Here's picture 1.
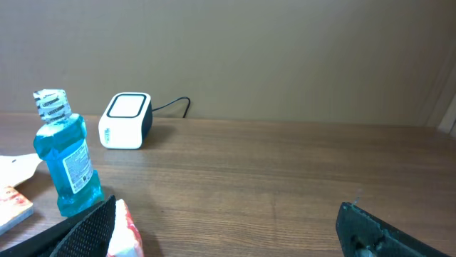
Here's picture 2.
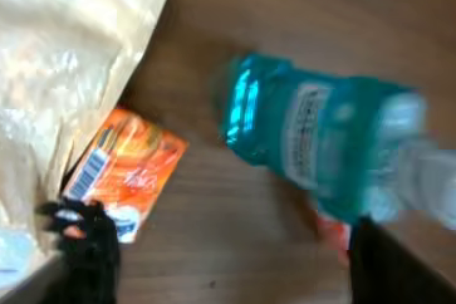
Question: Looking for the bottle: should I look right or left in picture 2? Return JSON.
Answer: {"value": "right"}

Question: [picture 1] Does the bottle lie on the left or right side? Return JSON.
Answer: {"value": "left"}

